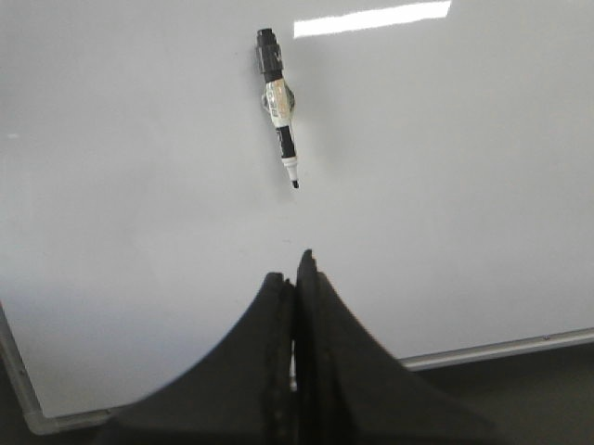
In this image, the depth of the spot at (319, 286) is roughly 108mm.
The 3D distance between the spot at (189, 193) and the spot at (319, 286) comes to 349mm.
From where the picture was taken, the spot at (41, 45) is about 391mm away.
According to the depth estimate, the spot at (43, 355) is 483mm from the camera.
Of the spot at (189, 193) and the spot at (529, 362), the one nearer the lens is the spot at (189, 193).
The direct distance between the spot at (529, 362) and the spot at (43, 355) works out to 527mm.
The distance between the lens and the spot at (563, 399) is 525mm.
